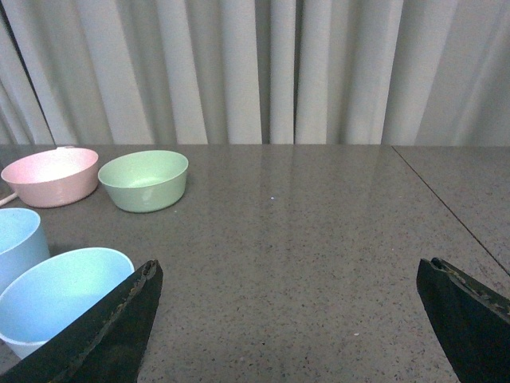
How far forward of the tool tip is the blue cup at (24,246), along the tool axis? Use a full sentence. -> In the pointing direction, the distance still to close between the jaws and the blue cup at (24,246) is 0.11 meters.
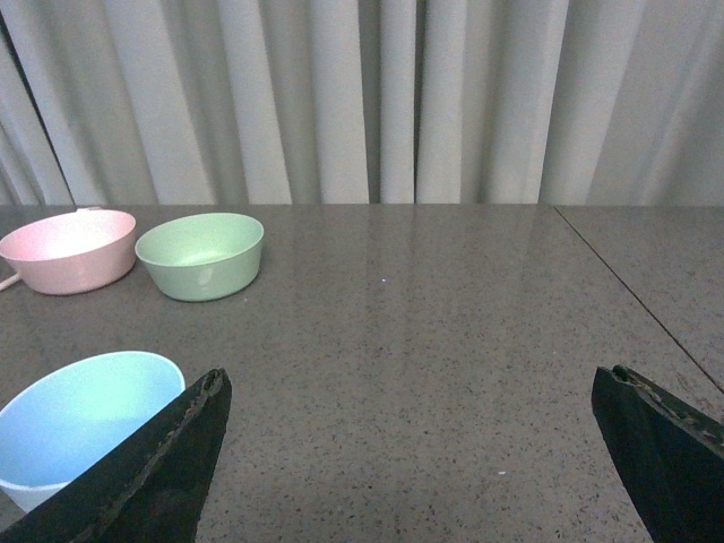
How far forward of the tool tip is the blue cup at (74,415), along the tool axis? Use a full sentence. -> In the pointing direction, the distance still to close between the jaws and the blue cup at (74,415) is 0.08 meters.
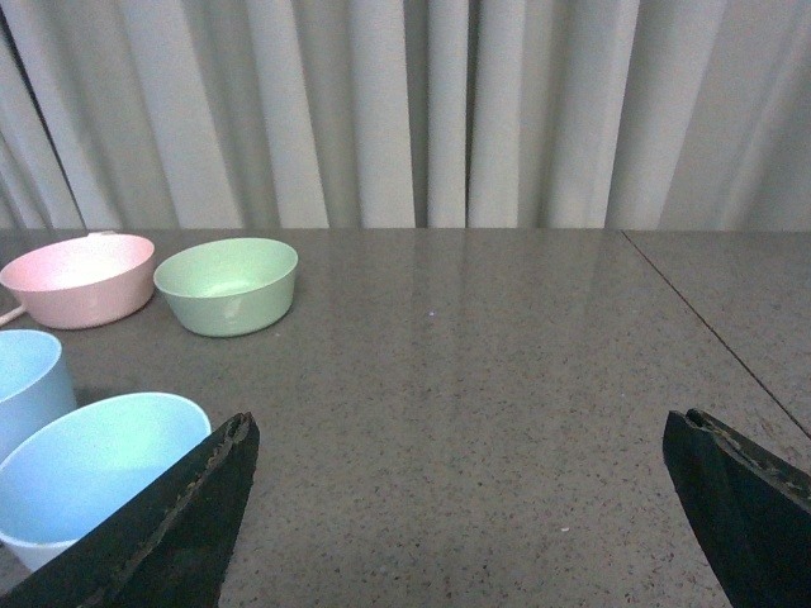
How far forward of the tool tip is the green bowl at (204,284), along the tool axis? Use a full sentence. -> In the pointing direction, the distance still to close between the jaws and the green bowl at (204,284) is 0.34 meters.
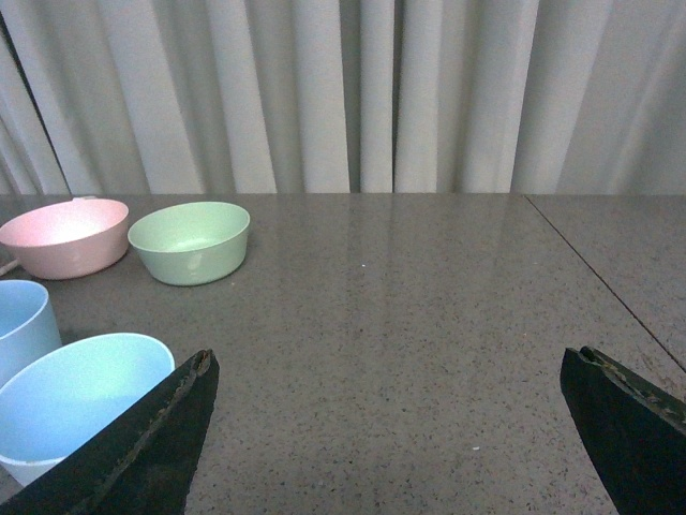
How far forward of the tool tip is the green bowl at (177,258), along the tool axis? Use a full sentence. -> In the pointing direction, the distance still to close between the jaws and the green bowl at (177,258) is 0.26 meters.
